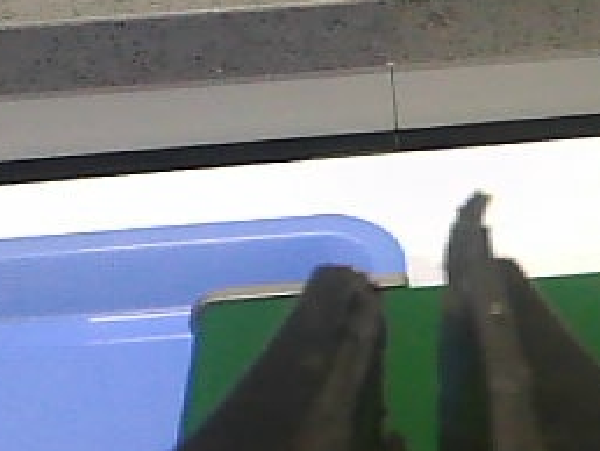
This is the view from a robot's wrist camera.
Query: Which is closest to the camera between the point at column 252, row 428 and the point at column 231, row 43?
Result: point at column 252, row 428
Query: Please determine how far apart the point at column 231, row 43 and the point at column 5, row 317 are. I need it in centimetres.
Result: 16.3
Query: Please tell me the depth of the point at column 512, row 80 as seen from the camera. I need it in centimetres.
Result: 57.8
